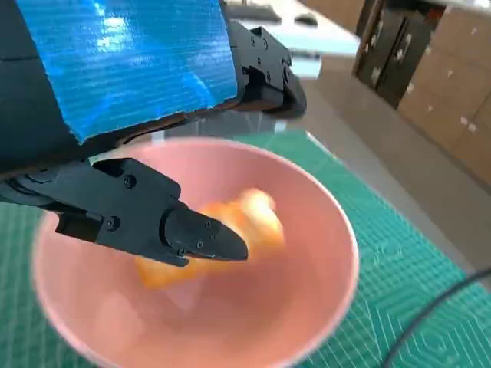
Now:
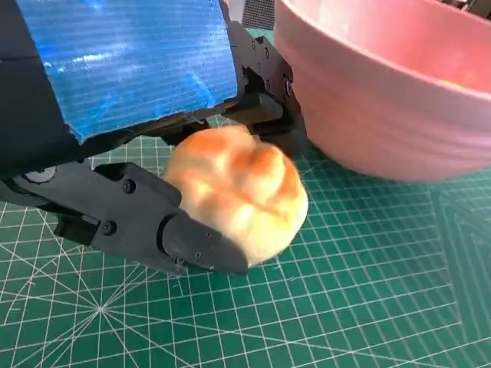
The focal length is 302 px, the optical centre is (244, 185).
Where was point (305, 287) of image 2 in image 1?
out of view
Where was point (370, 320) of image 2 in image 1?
out of view
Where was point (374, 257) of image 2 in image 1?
out of view
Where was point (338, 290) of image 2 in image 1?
out of view
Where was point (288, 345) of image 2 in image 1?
out of view
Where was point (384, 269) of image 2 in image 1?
out of view
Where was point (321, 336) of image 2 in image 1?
out of view
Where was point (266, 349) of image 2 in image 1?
out of view
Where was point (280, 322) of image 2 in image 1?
out of view
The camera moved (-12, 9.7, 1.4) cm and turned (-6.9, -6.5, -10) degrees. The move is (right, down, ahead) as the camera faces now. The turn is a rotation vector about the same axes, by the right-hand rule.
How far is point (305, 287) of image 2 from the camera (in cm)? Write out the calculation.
In image 1: out of view, so can't triangulate
Depth ~ 15.0 cm
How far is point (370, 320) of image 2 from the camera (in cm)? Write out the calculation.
In image 1: out of view, so can't triangulate
Depth ~ 14.5 cm
